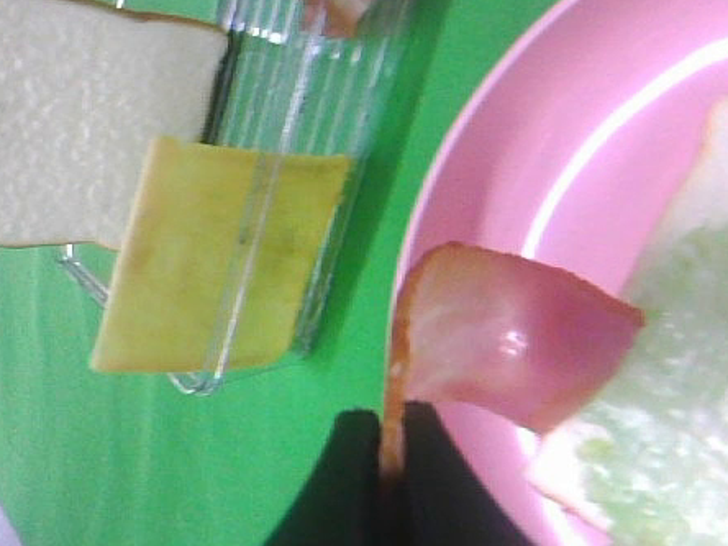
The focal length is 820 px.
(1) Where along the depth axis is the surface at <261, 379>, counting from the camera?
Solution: 33.0 centimetres
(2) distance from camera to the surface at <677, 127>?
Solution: 20.3 centimetres
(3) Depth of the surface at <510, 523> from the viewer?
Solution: 8.7 centimetres
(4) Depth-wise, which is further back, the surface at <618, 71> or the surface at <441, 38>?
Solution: the surface at <441, 38>
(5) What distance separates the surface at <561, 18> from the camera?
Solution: 20.3 centimetres
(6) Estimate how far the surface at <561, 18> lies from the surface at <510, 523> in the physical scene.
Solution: 15.1 centimetres
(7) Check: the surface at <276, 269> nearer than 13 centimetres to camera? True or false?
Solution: false
